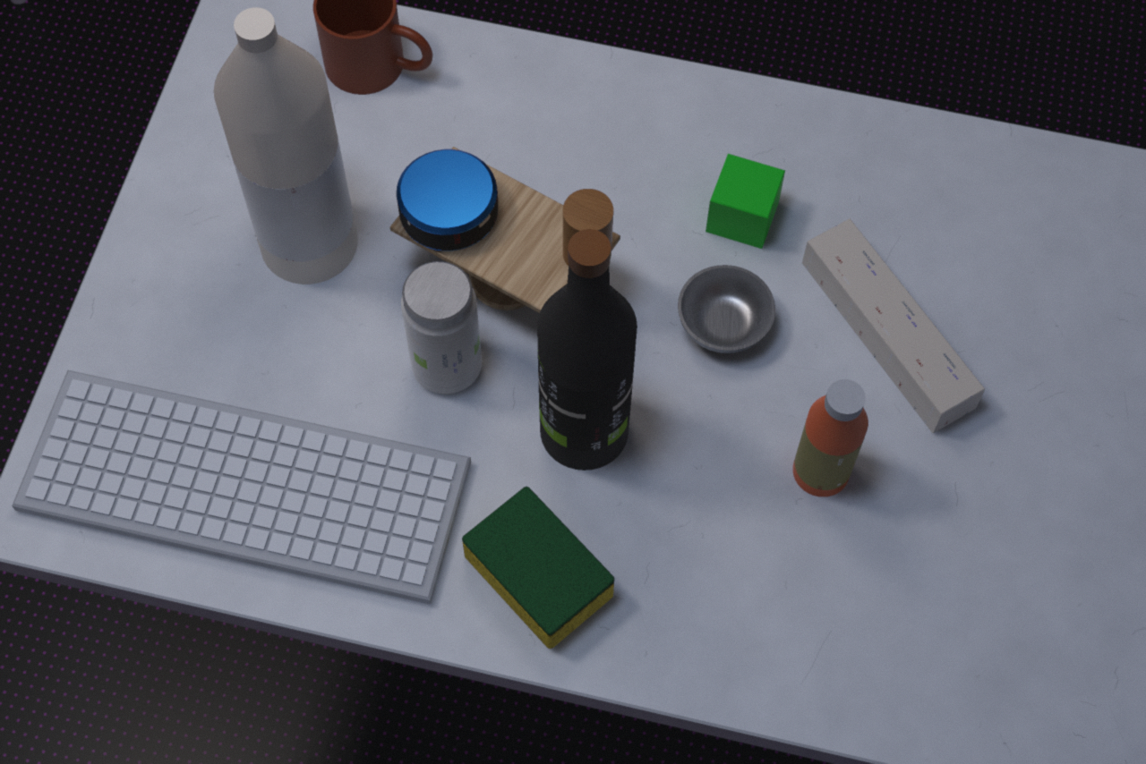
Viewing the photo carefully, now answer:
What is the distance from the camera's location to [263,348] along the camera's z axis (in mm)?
1505

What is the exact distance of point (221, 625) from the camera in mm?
2119

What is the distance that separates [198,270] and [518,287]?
1.006 ft

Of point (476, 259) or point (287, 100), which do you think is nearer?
point (287, 100)

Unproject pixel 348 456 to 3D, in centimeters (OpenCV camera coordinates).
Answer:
(-18.8, 6.3, 144.1)

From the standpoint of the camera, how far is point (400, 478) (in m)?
1.432

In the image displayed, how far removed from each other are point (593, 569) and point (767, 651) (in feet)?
0.513

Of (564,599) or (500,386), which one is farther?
(500,386)

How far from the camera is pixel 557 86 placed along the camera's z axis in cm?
163.3

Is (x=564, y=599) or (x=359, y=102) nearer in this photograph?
(x=564, y=599)

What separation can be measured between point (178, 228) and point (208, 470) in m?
0.252

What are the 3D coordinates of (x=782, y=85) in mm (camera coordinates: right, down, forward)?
(199, -282, 1635)

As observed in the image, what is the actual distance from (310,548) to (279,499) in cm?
5.2

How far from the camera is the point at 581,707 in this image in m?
2.075

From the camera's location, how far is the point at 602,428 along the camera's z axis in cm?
138.6

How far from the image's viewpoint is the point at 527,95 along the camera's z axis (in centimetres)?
162.8

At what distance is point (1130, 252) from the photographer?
1554 mm
